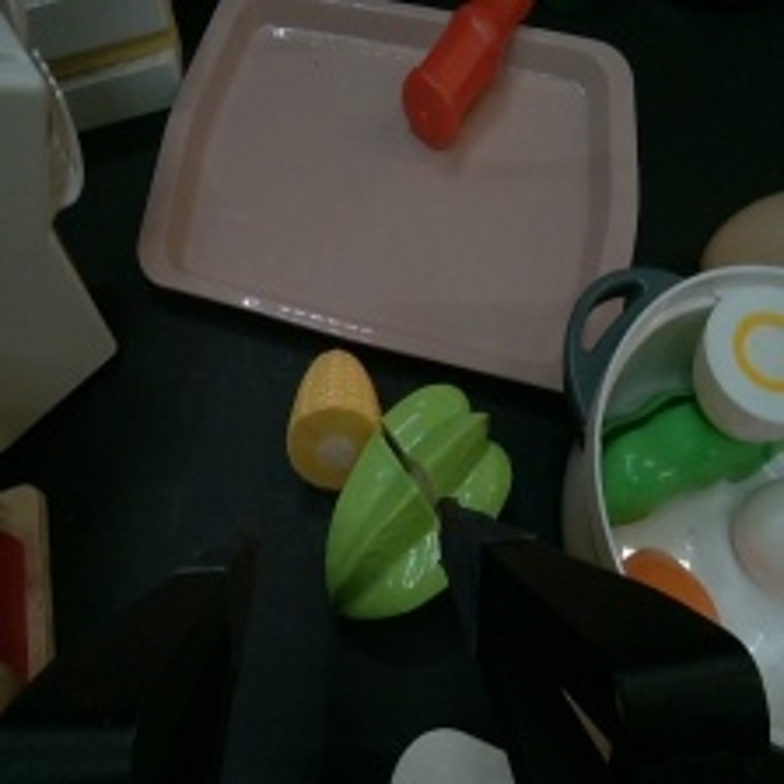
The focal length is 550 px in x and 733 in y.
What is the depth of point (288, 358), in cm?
24.0
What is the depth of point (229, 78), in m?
0.28
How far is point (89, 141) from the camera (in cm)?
28.0
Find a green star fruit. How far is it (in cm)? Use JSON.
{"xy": [418, 526], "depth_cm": 18.1}
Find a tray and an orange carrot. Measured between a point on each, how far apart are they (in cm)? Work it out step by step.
Tray: at (344, 194), depth ≈ 26.1 cm
Orange carrot: at (470, 61), depth ≈ 24.4 cm
Gap across the image ≈ 6.9 cm
Depth gap = 26.1 - 24.4 = 1.7 cm
Straight-line distance = sqrt(gap across the image^2 + depth gap^2) = sqrt(6.9^2 + 1.7^2) = 7.1 cm
